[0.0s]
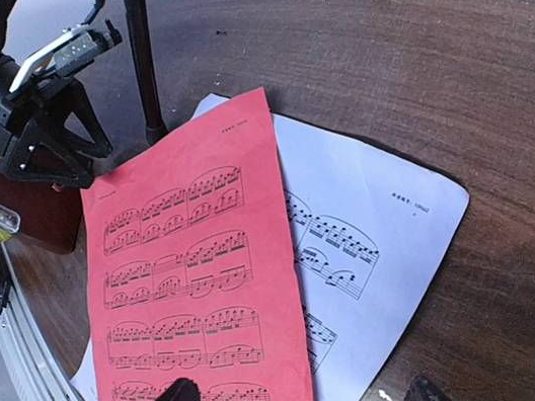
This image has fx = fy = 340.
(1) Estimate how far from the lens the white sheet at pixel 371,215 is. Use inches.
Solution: 6.5 in.
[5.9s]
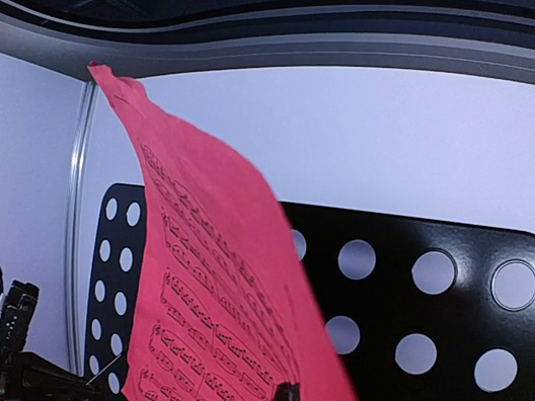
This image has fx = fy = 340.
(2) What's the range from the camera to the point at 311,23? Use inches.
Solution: 85.1 in.
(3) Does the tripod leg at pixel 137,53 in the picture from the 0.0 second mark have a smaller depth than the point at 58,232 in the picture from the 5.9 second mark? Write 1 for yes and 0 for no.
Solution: 1
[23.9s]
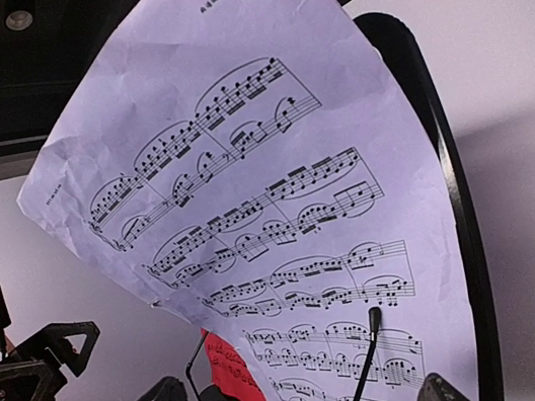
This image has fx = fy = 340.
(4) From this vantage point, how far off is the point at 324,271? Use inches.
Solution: 6.6 in.
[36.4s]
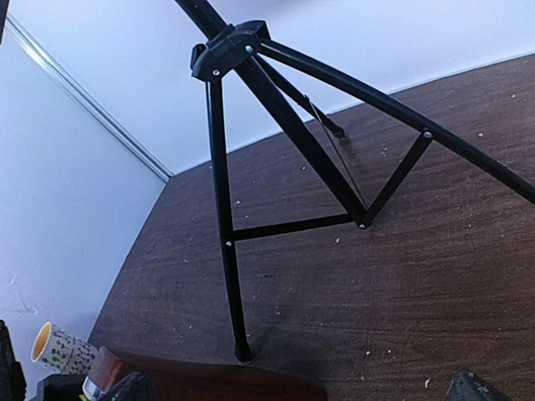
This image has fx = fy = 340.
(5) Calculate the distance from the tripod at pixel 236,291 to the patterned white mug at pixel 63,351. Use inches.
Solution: 17.4 in.
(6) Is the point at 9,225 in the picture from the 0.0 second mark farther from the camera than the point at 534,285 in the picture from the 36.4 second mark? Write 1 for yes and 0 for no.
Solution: 1
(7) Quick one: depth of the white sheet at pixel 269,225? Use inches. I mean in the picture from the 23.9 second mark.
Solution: 6.5 in.
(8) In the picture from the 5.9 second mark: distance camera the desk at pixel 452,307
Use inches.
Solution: 6.0 in.
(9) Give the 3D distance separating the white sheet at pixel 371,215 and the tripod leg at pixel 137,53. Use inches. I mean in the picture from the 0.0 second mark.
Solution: 6.8 in.
